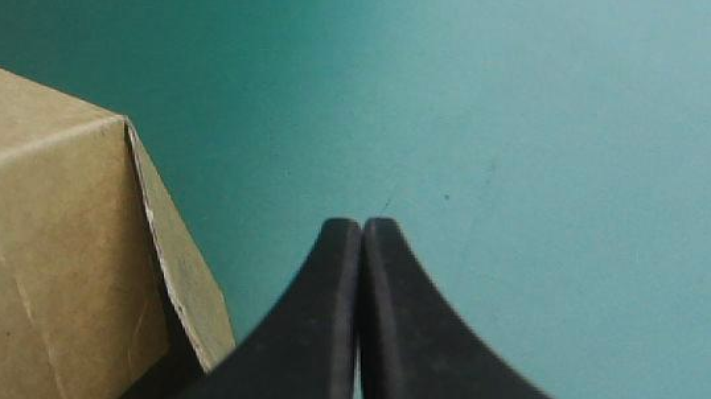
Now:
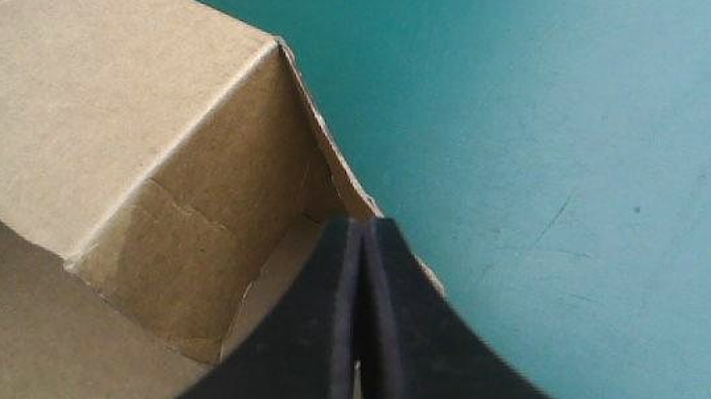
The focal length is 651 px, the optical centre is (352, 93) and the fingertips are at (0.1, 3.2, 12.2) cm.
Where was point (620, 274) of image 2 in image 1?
[438, 251]
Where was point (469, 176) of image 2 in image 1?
[306, 184]
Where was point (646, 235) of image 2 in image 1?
[456, 217]
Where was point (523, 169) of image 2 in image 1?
[353, 174]
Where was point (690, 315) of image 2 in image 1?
[496, 278]
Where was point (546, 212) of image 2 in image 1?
[374, 207]
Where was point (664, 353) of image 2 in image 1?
[479, 311]
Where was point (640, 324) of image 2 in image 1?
[459, 290]
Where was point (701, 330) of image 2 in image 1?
[504, 289]
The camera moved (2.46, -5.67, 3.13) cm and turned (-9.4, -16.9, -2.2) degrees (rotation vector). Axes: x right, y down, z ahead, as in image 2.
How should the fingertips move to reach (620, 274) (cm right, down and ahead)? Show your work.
Same point in image 1: (438, 251)
Lens distortion: small
With the camera's turn undone = (438, 251) rotated by (9.4, 16.9, 2.2) degrees = (638, 156)
Disparity in y = 156 − 274 = -118 px
Pixels from centre = 156 − 93 = 63 px
Depth = (focal length × move down − pixels from centre × move ahead) / disparity = (651 × (-5.67) − 63 × 3.13) / (-118) = (-3691.17 − 197.19) / (-118) = -3888.36 / (-118) = 33.0 cm
Right of the camera ≈ 13.4 cm
Down from the camera ≈ 9.1 cm
Offset = (right, down, depth) − fingertips = (13.4, 9.1, 33.0) − (0.1, 3.2, 12.2) = (13.3, 5.9, 20.8) cm
Between the fingers? no
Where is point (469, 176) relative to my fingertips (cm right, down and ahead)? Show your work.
Same point in image 1: (306, 184)
Lens distortion: small
With the camera's turn undone = (306, 184) rotated by (9.4, 16.9, 2.2) degrees = (499, 79)
Disparity in y = 79 − 176 = -97 px
Pixels from centre = 79 − 93 = -14 px
Depth = (focal length × move down − pixels from centre × move ahead) / disparity = (651 × (-5.67) − (-14) × 3.13) / (-97) = (-3691.17 − (-43.82)) / (-97) = -3647.35 / (-97) = 37.6 cm
Right of the camera = (x − centre x) × depth / focal length = (469 − 352) × 37.6 / 651 = 6.8 cm
Down from the camera = (y − centre y) × depth / focal length = (176 − 93) × 37.6 / 651 = 4.8 cm
Offset = (right, down, depth) − fingertips = (6.8, 4.8, 37.6) − (0.1, 3.2, 12.2) = (6.7, 1.6, 25.4) cm
Between the fingers? no
